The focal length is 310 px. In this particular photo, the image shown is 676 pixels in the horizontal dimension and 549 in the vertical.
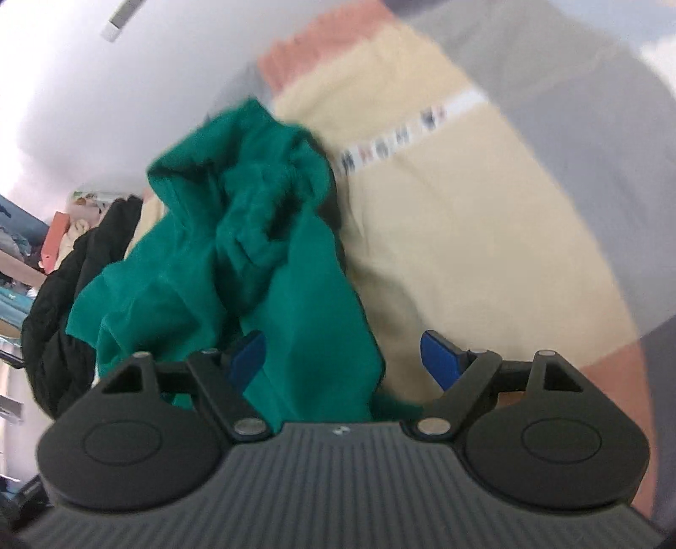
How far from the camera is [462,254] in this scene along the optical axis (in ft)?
0.631

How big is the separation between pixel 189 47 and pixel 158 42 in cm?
16.7

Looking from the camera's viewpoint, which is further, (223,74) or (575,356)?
(223,74)

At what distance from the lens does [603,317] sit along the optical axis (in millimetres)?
119

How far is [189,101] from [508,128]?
5.215 ft

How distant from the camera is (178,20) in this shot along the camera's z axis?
3.125ft

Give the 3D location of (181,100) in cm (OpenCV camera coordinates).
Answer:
(-81.6, -80.6, 128.2)

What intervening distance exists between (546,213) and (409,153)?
121 mm

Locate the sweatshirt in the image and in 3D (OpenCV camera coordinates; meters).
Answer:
(237, 253), at (-0.082, -0.005, 0.232)

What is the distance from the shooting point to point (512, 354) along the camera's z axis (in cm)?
14.4

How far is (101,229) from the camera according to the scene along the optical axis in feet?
1.931

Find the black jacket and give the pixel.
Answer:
[63,295]

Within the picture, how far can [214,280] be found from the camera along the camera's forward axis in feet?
0.795

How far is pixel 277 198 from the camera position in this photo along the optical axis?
24.1cm

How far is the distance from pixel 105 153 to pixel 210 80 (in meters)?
0.746

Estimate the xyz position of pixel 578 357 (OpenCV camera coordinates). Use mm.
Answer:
(122, 51, 121)

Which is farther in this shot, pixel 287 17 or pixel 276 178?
pixel 287 17

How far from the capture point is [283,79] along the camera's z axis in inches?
16.50

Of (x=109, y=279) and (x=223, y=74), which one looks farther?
(x=223, y=74)
